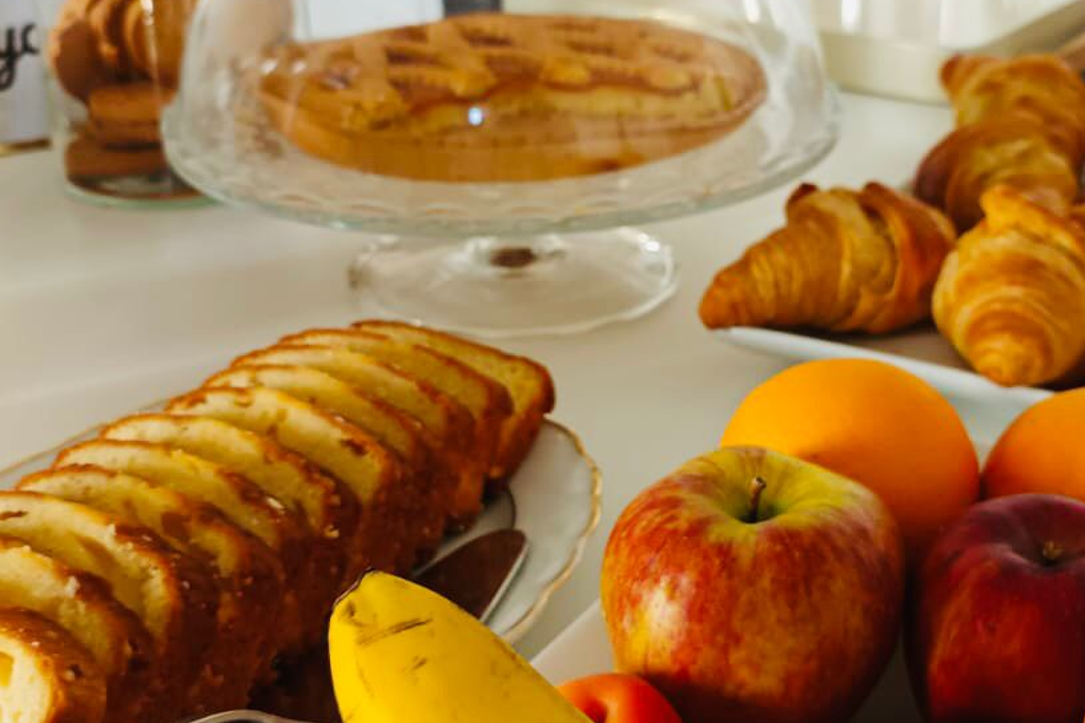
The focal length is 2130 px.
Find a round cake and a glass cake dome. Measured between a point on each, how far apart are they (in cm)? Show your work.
Round cake: at (509, 97), depth: about 87.5 cm
Glass cake dome: at (502, 72), depth: about 88.9 cm
Difference across the image: about 1.2 cm
Depth difference = 88.9 - 87.5 = 1.4 cm
Distance = sqrt(difference across the image^2 + depth difference^2) = sqrt(1.2^2 + 1.4^2) = 1.8 cm
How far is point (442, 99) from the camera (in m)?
0.87
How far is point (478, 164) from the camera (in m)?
0.85
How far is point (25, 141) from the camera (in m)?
1.05
